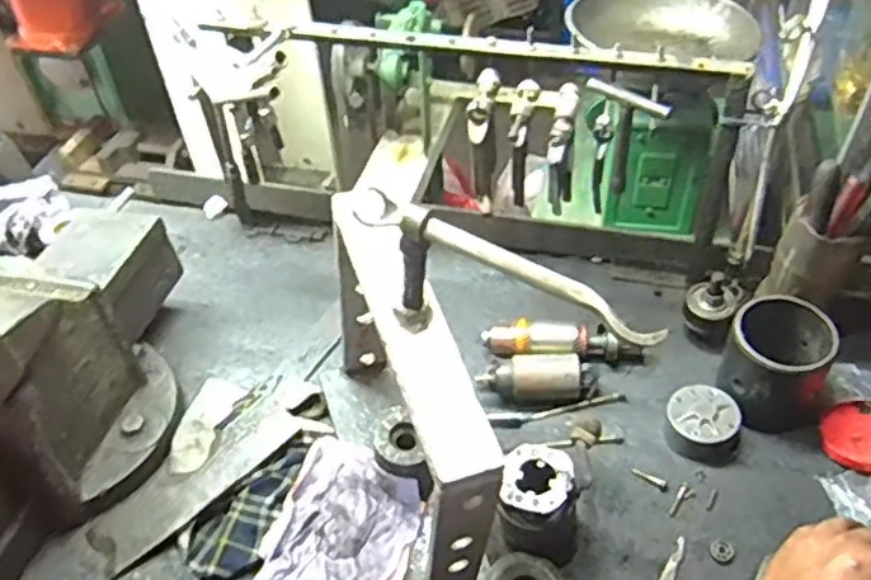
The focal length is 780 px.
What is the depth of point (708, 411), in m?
0.86
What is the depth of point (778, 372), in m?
0.82
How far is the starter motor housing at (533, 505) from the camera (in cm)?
76.9
